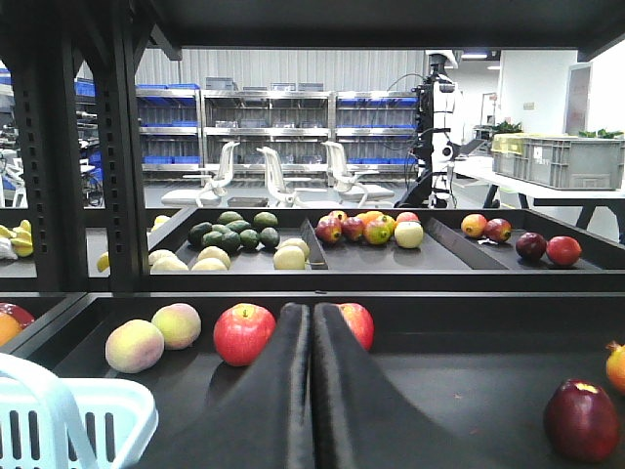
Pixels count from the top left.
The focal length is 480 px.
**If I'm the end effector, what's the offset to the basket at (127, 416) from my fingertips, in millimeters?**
The fingertips will meet the basket at (127, 416) after a gripper-frame move of 149 mm left, 229 mm down and 221 mm forward.

